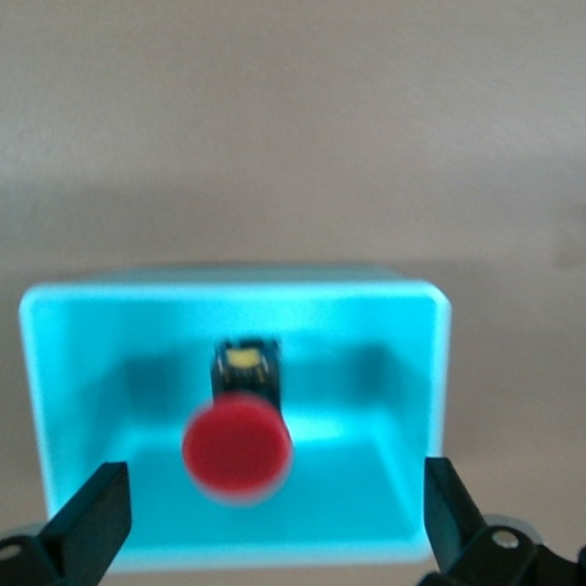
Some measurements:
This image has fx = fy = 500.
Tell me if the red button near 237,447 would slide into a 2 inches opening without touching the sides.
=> Yes
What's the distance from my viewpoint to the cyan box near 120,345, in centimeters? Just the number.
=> 23.6
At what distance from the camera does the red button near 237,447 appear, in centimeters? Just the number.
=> 16.6
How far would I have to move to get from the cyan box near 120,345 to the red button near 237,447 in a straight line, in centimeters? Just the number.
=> 10.0
